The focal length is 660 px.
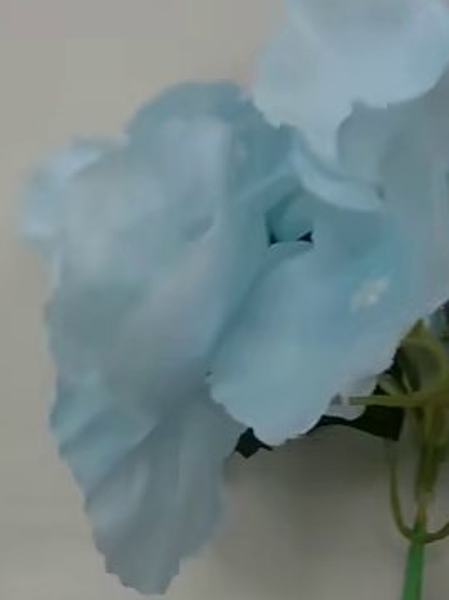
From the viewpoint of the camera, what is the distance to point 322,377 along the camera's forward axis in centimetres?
9.2

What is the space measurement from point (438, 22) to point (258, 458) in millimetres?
120

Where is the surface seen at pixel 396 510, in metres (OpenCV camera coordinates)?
(0.047, 0.057, 0.173)

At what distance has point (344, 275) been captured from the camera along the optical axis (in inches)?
3.76

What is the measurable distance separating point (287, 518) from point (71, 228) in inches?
4.70

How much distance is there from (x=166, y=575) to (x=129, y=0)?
162 millimetres

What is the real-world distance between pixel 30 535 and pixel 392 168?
5.63 inches

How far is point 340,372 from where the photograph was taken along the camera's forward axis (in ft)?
0.30

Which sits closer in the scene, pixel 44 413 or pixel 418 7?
pixel 418 7

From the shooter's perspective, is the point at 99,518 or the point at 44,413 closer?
the point at 99,518

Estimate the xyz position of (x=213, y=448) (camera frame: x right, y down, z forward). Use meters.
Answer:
(-0.002, 0.025, 0.110)

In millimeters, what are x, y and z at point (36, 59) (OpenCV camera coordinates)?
(-54, -68, 196)

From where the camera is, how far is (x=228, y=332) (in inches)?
3.85

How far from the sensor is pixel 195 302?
9.0 centimetres

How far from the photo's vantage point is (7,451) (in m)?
0.18

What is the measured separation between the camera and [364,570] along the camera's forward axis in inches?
6.75

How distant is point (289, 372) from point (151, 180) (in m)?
0.03

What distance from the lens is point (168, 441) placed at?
102 mm

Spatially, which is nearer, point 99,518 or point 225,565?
point 99,518

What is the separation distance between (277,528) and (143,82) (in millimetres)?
131

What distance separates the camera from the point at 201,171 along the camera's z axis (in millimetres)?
88
